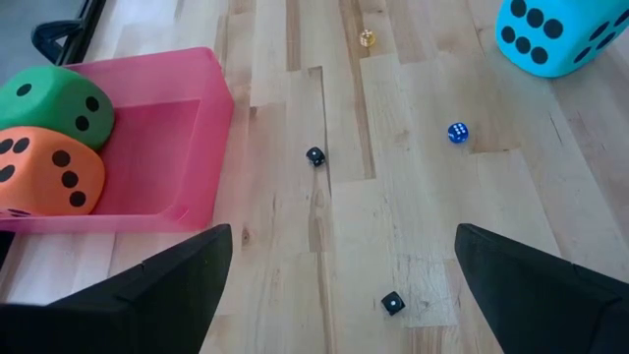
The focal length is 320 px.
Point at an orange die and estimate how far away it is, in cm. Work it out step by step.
Pixel: (51, 167)
Edges: (52, 131), (52, 214)
Apparent size = 214 − 131 = 83 px
Actual size ≈ 8.1 cm
Depth = focal length × actual size ÷ apparent size = 320 × 8.1 ÷ 83 = 31.2 cm
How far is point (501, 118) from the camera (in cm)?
30.2
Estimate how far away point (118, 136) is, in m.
0.388
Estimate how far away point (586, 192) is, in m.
0.259
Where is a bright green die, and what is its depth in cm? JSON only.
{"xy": [51, 98], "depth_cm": 32.2}
